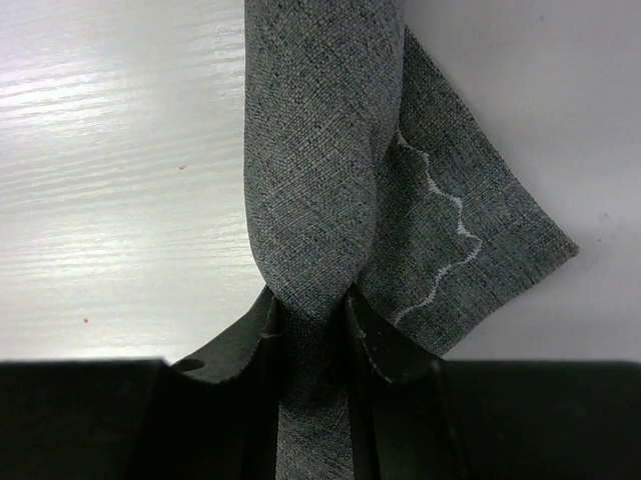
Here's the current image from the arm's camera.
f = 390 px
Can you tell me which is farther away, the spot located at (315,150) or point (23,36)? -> Of the spot located at (315,150) and point (23,36), the more remote from the camera is point (23,36).
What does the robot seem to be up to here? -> It seems to be gripping and handling a piece of cloth on a table.
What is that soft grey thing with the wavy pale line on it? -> A piece of dark grey fabric
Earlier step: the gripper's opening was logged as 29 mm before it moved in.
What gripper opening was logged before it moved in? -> The logged gripper opening was 29 mm.
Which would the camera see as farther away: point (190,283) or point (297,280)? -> Between point (190,283) and point (297,280), the greater distance from the camera belongs to point (190,283).
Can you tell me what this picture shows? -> A close-up of a bunched dark grey cloth with a wavy light line on it, lying on a pale surface between two black gripper fingers.
